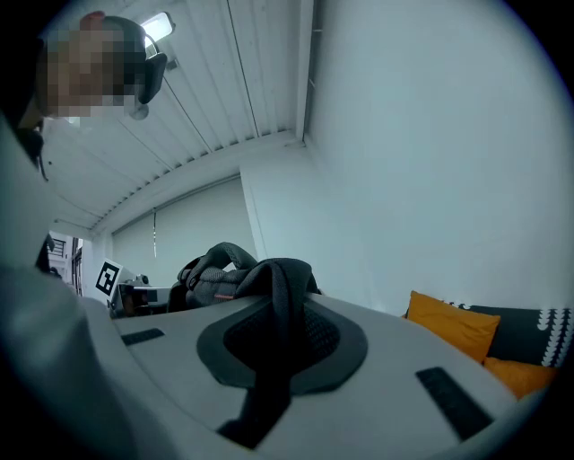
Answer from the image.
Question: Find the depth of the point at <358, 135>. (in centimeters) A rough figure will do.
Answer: Around 82cm.

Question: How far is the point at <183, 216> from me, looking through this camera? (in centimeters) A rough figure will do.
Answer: Around 161cm.

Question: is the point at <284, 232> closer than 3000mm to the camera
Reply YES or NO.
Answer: YES.

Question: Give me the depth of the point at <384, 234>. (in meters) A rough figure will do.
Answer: Around 0.90m.

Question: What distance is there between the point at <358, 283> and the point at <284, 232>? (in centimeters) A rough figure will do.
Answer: Around 95cm.

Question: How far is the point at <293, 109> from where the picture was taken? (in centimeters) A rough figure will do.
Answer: Around 129cm.

